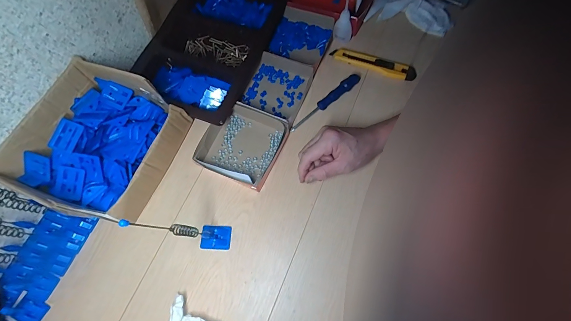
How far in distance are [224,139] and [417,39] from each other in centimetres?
43.7

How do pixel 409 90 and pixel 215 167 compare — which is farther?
pixel 409 90

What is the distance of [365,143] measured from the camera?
1.410 ft

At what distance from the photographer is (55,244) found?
0.442m

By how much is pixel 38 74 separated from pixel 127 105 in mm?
110

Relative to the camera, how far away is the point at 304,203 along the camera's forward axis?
0.460m

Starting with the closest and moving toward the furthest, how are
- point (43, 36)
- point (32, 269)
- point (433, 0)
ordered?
point (43, 36)
point (32, 269)
point (433, 0)

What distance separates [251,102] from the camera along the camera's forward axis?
0.526 m

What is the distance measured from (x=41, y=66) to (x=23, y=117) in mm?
74

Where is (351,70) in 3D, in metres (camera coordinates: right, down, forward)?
(0.126, -0.171, 0.548)

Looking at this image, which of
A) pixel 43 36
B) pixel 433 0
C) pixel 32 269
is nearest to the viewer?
pixel 43 36

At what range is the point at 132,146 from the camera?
0.431m

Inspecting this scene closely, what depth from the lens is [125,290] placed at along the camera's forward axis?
427 millimetres

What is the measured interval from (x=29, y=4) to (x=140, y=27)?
0.178m

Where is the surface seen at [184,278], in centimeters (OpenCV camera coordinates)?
(-15.0, 17.5, 43.2)

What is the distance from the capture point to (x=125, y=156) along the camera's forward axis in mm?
431

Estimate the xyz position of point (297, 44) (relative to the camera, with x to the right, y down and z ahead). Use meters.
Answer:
(0.024, -0.230, 0.572)

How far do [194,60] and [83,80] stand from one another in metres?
0.178

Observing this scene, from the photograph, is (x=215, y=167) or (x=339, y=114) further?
(x=339, y=114)

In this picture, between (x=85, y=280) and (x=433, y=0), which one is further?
(x=433, y=0)

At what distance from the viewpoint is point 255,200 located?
0.464 m

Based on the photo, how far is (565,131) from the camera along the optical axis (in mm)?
554

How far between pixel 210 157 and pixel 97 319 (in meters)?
0.282
